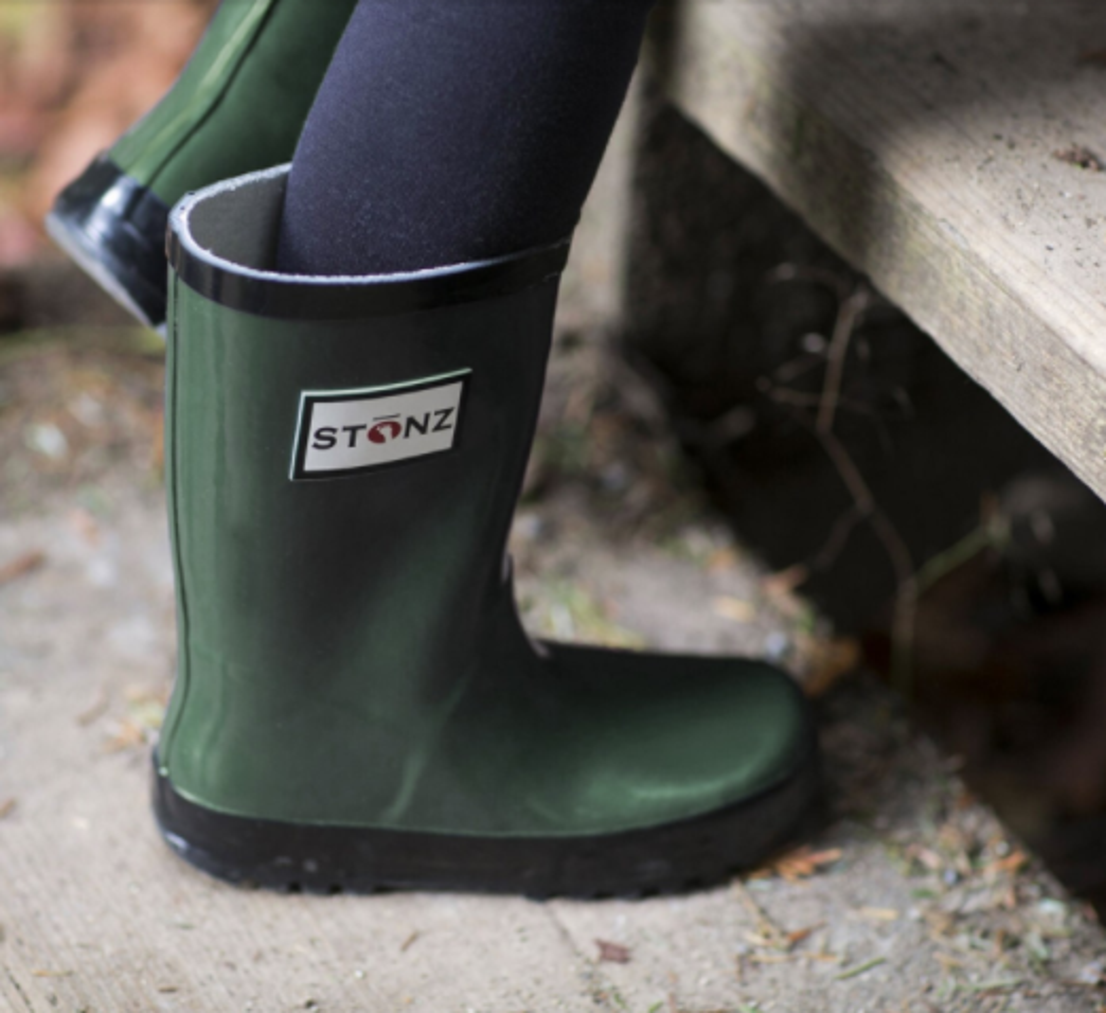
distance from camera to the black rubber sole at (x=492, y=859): 64 cm.
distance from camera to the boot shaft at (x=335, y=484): 57 cm.
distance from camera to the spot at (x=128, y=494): 84 cm.
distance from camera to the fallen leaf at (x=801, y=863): 67 cm.
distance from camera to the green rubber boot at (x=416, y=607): 60 cm.
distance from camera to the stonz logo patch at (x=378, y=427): 56 cm.
